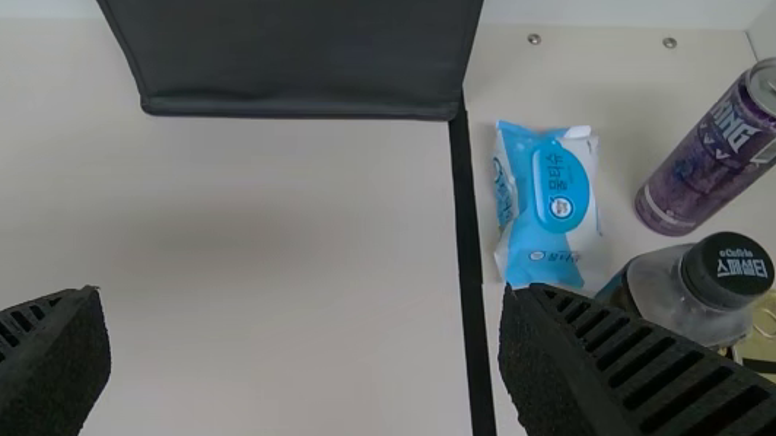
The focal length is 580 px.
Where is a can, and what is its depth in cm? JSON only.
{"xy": [760, 118], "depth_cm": 35.6}
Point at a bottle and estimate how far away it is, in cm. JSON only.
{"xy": [699, 287], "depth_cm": 30.1}
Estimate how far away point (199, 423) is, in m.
0.423
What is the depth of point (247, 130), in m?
0.535
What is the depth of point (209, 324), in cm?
45.5
